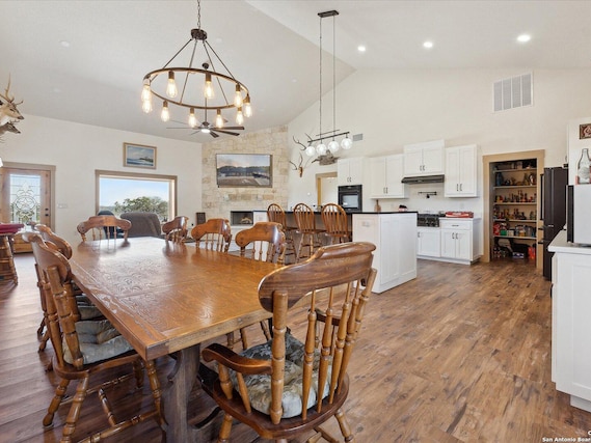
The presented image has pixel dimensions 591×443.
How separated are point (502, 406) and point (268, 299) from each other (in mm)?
1622

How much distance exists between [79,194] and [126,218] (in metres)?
2.77

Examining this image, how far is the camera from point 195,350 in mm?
983

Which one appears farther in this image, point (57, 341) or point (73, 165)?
point (73, 165)

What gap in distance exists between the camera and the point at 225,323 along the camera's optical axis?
2.97 feet

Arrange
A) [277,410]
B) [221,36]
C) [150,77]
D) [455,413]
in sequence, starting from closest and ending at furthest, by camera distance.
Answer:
[277,410], [455,413], [150,77], [221,36]

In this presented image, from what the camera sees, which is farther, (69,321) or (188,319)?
(69,321)

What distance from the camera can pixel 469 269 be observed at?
193 inches

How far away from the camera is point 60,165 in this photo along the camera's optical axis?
6872 mm

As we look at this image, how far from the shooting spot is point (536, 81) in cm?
492

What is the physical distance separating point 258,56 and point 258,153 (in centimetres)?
342

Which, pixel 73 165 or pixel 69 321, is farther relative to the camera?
pixel 73 165

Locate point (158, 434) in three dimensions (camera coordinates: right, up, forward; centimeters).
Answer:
(-65, -101, 137)

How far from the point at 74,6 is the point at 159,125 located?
3581mm

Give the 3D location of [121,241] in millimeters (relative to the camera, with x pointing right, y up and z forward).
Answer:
(-1891, -215, 3162)

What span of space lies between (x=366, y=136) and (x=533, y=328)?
568cm

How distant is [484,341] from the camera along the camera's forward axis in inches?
89.3

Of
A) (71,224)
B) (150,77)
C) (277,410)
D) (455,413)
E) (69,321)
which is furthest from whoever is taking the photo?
(71,224)

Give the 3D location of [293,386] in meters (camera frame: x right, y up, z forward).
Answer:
(-0.01, -0.54, 0.95)

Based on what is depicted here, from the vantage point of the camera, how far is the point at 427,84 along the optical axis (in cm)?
613

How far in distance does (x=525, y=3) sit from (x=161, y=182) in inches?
333

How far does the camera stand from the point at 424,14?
368 cm

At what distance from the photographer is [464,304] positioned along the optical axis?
3.14m
